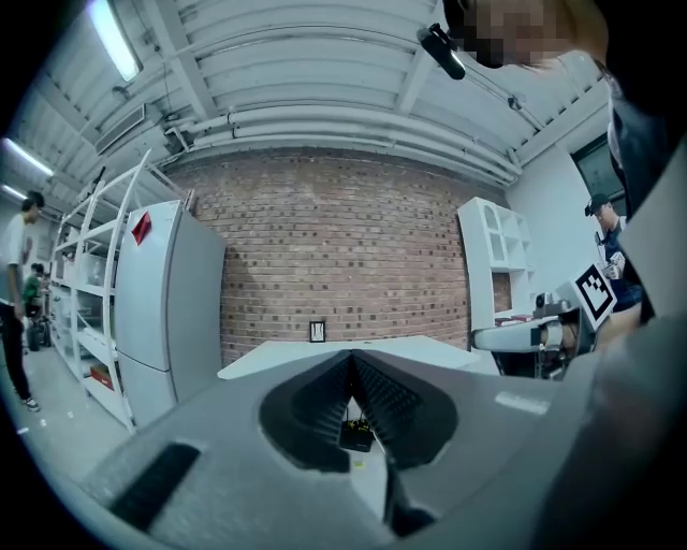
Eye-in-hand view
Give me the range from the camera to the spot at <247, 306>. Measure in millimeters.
The spot at <247, 306> appears at a camera distance of 1091 millimeters.
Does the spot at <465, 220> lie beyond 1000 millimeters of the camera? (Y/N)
Y
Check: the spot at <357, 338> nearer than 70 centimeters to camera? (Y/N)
N
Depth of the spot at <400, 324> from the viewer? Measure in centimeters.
The spot at <400, 324> is at a depth of 121.1 centimeters.
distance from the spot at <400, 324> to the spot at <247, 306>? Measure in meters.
The estimated distance from the spot at <247, 306> to the spot at <400, 324> is 1.188 meters.
